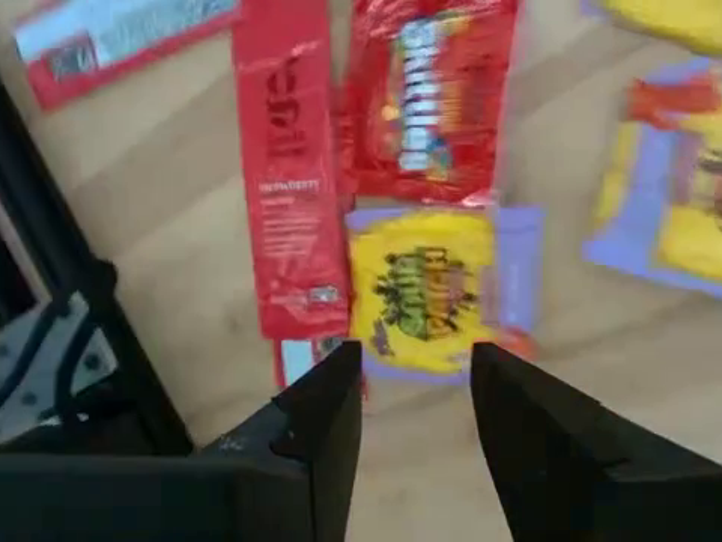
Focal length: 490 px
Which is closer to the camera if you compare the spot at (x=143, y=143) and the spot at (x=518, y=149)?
The spot at (x=518, y=149).

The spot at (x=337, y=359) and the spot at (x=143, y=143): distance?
19.9 cm.

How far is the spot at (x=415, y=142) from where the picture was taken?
20.0 cm.

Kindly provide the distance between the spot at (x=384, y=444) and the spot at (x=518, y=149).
14.8 cm.

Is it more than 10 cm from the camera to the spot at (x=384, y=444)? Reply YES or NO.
YES.

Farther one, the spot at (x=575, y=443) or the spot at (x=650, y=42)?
The spot at (x=650, y=42).

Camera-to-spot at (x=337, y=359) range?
9.2 cm.

